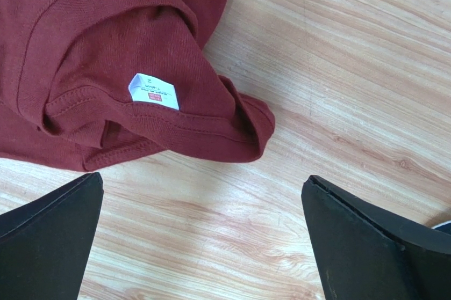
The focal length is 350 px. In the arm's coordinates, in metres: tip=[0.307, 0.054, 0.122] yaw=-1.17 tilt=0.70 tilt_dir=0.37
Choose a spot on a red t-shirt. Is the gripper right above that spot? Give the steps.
Red t-shirt: at (24, 53)
Where the gripper would land: (199, 151)
Offset right in the image ≈ -0.102 m
Offset up in the image ≈ 0.059 m
Image right, in the arm's axes = (cos(yaw), sin(yaw)) = (cos(-1.17), sin(-1.17)) = (0.390, -0.921)
Image up, in the arm's axes = (-sin(yaw), cos(yaw)) = (0.921, 0.390)
Move = offset right × image right + offset up × image up = -0.102 × (0.390, -0.921) + 0.059 × (0.921, 0.390) = (0.015, 0.117) m
New position = tip + move = (0.307, 0.054) + (0.015, 0.117) = (0.322, 0.171) m
Distance to move = √(0.015² + 0.117²) = 0.118 m
Lined up (within 0.02 m)? 0.118 ≥ 0.02, so no
